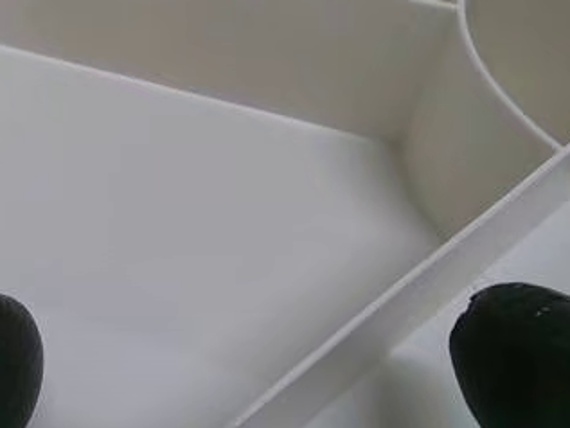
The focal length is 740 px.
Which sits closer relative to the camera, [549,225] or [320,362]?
[320,362]

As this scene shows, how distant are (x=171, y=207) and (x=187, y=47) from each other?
3.7 centimetres

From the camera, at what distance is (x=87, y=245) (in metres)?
0.134

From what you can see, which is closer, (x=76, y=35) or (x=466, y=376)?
(x=466, y=376)

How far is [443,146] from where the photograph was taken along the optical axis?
14.6 centimetres

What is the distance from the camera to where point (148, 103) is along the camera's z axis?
16.1cm

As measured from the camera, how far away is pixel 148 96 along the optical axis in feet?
0.531

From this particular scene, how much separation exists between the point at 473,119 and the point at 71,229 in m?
0.077

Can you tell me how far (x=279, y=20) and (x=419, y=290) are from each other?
0.066m

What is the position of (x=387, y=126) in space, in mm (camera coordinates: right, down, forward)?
(20, -18, 156)

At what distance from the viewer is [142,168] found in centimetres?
14.9

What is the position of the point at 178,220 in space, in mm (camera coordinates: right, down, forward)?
(-20, 1, 140)

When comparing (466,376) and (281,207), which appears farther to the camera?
(281,207)

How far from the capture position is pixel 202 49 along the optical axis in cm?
15.7

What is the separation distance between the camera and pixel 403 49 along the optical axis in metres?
0.146

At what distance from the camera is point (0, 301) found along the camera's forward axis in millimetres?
88

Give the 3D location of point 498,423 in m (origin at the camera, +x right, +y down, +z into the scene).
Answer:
(0.026, 0.026, 0.092)

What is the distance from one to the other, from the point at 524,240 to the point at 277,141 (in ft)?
0.172

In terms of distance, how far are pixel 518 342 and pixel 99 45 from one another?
11.4 centimetres

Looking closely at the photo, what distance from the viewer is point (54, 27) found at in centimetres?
16.3
